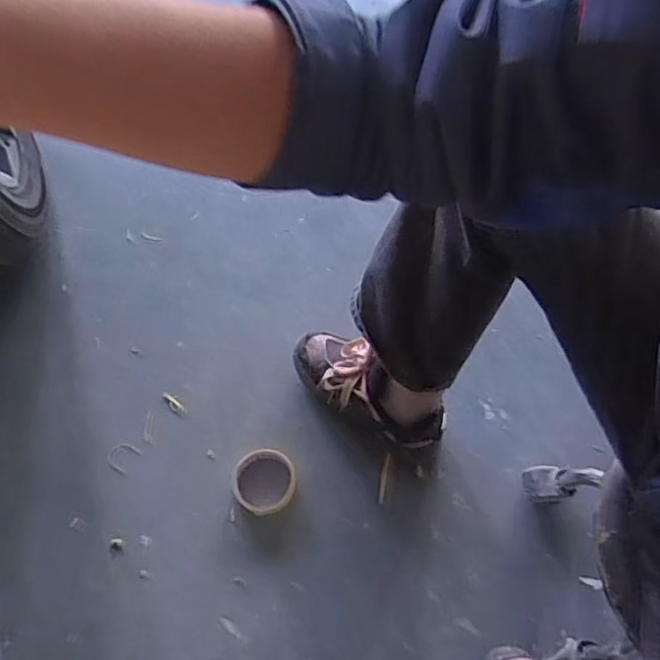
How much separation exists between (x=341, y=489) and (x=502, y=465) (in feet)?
0.783

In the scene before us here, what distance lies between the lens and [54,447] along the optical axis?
85.1 cm

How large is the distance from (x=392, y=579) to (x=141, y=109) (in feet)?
2.291

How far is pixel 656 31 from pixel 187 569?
770mm

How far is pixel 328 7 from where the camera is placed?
27.1 centimetres

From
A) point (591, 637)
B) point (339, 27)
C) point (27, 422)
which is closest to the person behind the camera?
point (339, 27)

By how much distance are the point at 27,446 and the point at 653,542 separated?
79.7 cm

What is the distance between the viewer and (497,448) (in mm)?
853

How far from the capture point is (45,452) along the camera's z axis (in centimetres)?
84.3

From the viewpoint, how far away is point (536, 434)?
33.87 inches

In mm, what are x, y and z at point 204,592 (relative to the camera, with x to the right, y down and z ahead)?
(-165, 347, 758)

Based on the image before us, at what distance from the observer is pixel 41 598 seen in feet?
2.416

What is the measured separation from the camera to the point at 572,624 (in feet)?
2.428

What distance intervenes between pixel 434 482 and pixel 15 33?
752 millimetres

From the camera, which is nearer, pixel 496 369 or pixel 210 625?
pixel 210 625

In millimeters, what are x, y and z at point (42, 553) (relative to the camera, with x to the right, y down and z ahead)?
(-381, 296, 763)

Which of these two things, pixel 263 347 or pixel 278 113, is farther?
pixel 263 347

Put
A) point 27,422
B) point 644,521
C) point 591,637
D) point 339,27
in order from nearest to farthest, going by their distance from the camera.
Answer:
point 339,27, point 644,521, point 591,637, point 27,422

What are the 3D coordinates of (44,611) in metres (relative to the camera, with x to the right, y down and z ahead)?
(-0.363, 0.358, 0.732)

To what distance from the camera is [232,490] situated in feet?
2.603

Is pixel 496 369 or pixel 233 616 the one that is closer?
pixel 233 616

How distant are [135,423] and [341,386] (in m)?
0.331

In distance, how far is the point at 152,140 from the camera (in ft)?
0.800
